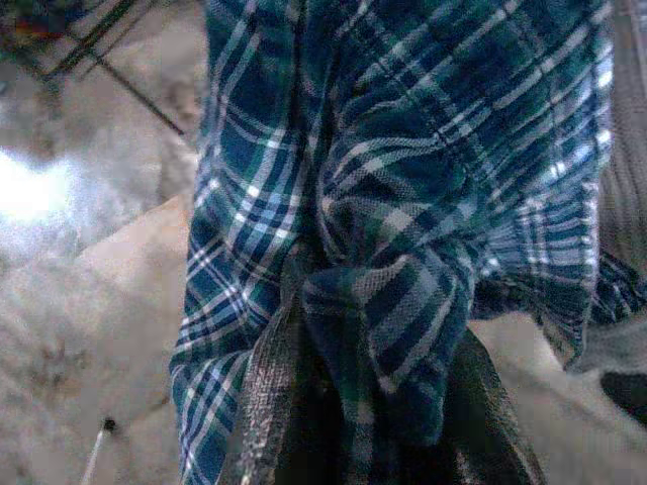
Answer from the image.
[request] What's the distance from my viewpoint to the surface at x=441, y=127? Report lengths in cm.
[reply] 7.5 centimeters.
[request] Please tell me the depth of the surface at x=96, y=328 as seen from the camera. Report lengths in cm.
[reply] 95.4 centimeters.
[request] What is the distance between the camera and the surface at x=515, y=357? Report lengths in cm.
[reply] 71.1 centimeters.
